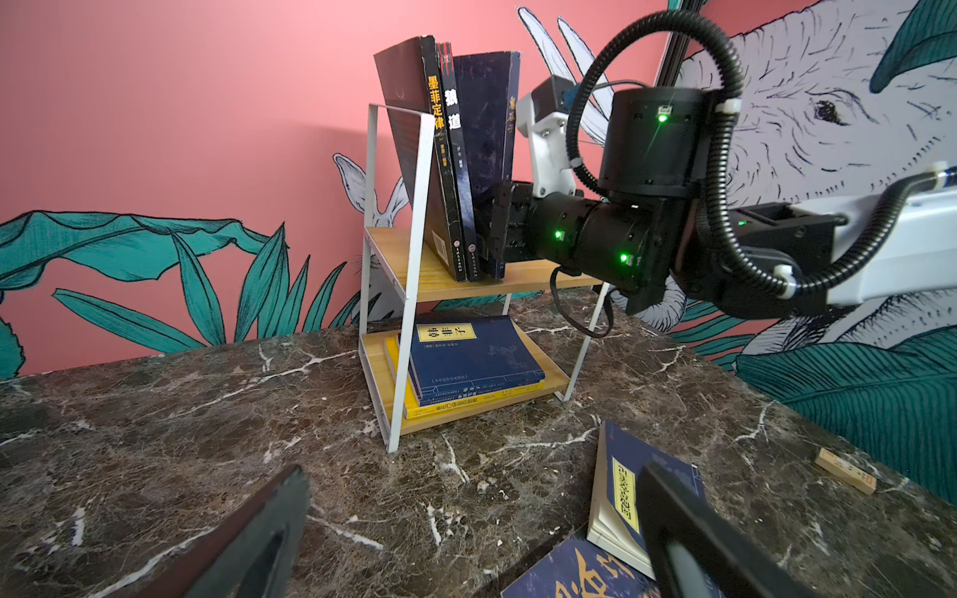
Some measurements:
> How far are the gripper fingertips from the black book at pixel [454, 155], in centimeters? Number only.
27.1
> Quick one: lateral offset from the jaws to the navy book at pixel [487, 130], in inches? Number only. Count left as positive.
-0.9
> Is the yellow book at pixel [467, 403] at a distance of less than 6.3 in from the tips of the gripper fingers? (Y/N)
N
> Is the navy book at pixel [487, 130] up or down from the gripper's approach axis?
up
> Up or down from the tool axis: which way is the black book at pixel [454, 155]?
up
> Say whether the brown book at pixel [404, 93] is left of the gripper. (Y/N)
Y
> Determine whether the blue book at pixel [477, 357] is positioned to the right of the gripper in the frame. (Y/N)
Y
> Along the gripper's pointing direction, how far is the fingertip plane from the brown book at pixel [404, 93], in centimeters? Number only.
30.7
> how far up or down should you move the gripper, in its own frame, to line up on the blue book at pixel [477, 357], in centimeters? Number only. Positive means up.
-21.5
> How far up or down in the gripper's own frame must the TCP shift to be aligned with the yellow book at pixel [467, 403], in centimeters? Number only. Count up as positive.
-24.2
